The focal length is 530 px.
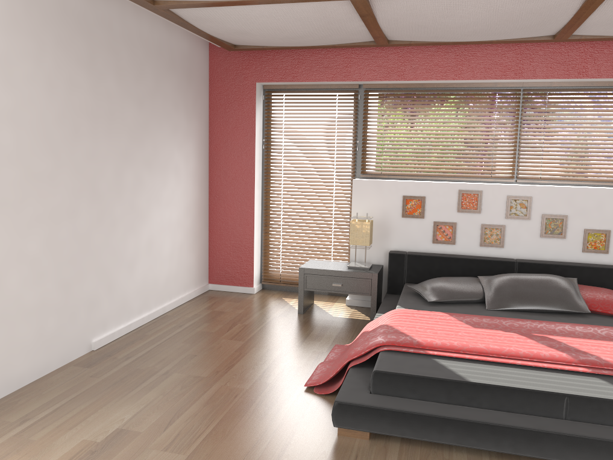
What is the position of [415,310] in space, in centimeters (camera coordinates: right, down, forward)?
(77, 57, 378)

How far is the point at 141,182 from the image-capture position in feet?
14.0

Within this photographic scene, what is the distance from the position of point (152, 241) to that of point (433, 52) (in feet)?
9.68

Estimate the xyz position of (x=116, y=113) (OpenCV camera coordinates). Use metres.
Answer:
(-1.38, -0.85, 3.88)

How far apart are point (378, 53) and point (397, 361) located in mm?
3053

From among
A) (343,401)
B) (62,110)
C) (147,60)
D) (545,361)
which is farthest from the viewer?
(147,60)

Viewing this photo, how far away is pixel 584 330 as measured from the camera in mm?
3386

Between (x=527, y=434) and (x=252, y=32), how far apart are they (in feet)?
10.8

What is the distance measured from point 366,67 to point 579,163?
2076mm

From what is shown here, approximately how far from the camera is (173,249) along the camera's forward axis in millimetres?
4827

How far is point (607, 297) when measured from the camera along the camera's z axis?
12.8 feet

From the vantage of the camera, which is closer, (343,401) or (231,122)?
(343,401)

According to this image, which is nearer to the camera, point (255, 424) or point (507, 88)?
point (255, 424)

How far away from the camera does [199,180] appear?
525cm

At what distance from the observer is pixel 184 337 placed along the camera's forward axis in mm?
4080

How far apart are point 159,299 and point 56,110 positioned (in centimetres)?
191

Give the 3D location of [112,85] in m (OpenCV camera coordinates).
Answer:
(-1.39, -1.03, 3.82)

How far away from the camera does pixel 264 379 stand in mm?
3350

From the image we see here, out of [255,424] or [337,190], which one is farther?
[337,190]

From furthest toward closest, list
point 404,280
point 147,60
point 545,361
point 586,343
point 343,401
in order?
1. point 404,280
2. point 147,60
3. point 586,343
4. point 545,361
5. point 343,401

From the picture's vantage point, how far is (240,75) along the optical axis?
5.23 m

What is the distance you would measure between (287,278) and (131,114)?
2.32 m

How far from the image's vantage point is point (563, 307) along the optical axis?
3840mm
